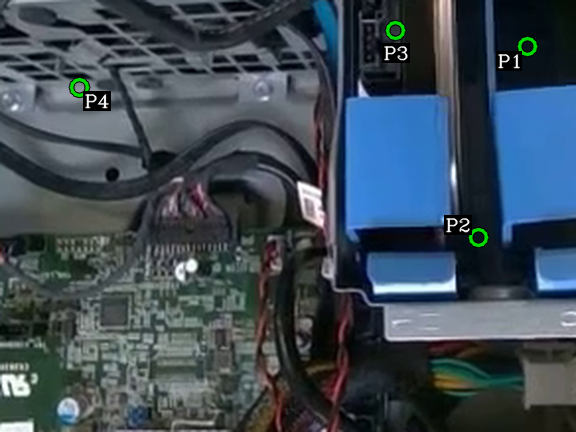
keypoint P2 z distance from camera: 0.158 m
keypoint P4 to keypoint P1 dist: 0.181 m
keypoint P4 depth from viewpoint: 0.332 m
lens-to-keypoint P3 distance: 0.159 m
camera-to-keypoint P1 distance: 0.283 m
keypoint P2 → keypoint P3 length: 0.046 m
